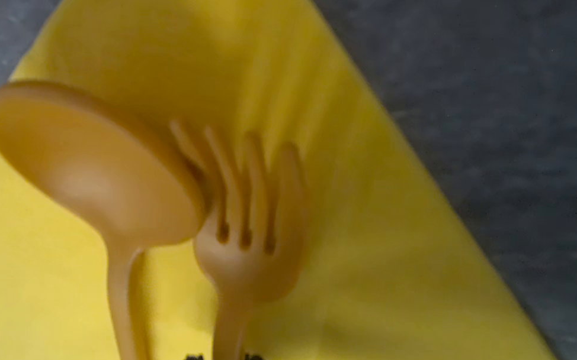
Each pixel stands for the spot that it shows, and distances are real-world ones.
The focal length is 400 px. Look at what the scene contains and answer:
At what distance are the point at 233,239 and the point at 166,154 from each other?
2.1 cm

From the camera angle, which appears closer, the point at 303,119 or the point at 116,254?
the point at 303,119

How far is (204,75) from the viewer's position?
0.064m

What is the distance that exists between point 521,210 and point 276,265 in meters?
0.041

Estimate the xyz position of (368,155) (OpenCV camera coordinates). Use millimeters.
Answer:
(12, -4, 67)

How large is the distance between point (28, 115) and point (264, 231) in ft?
0.154

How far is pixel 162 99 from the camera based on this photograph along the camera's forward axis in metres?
0.068

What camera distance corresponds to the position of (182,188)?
69mm

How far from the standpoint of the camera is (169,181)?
68mm

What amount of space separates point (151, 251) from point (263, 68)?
52 mm

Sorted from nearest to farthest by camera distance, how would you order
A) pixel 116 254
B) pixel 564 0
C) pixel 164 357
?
1. pixel 564 0
2. pixel 116 254
3. pixel 164 357

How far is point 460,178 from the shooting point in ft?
0.219

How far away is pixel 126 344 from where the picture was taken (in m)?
0.110

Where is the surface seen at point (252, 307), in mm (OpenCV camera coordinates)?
(-9, 26, 88)

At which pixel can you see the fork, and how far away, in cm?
(246, 253), 7.9 cm

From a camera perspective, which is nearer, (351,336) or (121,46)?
(121,46)

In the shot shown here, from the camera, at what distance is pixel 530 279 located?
0.244ft

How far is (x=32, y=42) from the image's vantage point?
6.9 cm
